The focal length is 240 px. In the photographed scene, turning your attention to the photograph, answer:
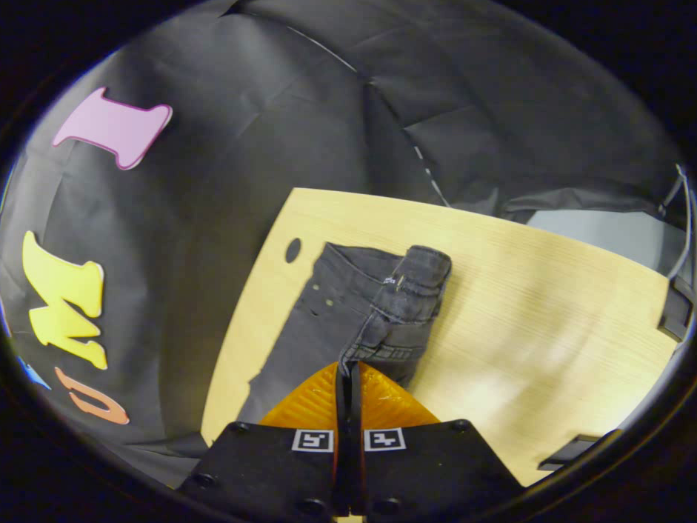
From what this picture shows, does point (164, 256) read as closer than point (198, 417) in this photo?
Yes

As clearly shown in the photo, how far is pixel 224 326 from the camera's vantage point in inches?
24.02

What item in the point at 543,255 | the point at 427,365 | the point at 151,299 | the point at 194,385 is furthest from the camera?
the point at 194,385

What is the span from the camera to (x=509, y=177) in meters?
0.648

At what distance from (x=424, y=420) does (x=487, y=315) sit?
6.41 inches

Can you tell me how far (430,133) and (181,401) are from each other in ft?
4.316

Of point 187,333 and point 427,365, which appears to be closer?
point 427,365

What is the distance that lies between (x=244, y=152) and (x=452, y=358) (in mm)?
631

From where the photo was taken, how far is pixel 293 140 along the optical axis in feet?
1.833

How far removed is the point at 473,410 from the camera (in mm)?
164

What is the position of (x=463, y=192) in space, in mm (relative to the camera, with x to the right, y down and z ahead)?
(444, -302, 808)

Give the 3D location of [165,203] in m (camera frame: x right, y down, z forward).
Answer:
(-0.423, -0.156, 0.414)

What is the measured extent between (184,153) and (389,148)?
1.908 feet

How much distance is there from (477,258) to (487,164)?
647 mm

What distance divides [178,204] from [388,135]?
629 millimetres

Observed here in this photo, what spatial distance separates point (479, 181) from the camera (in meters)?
0.725

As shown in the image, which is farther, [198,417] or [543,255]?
[198,417]

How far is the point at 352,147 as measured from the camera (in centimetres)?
65.0

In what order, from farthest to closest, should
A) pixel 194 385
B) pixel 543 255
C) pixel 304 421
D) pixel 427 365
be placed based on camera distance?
pixel 194 385
pixel 427 365
pixel 543 255
pixel 304 421

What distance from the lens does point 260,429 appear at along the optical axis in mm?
58

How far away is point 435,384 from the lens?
203mm

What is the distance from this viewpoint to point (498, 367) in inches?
6.64

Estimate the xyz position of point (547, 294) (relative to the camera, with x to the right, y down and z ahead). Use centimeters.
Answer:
(18.5, 3.3, 16.1)
